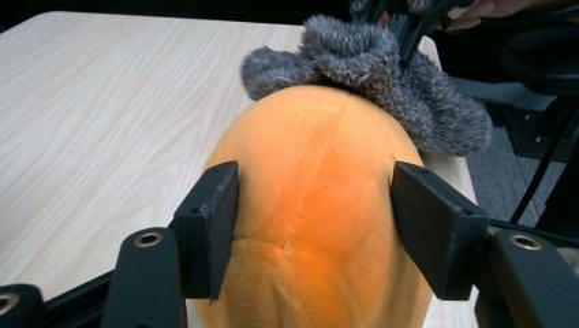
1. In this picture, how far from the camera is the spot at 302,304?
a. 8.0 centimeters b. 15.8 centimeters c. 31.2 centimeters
a. 8.0 centimeters
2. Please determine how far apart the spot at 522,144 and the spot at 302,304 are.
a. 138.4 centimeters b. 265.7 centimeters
a. 138.4 centimeters
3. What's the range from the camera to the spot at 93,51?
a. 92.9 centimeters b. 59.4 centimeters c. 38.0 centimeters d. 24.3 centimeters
c. 38.0 centimeters
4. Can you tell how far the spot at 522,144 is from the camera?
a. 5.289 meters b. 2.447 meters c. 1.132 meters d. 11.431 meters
c. 1.132 meters
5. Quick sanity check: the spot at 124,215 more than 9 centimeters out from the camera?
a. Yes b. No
a. Yes
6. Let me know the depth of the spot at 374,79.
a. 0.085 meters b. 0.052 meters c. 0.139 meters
c. 0.139 meters
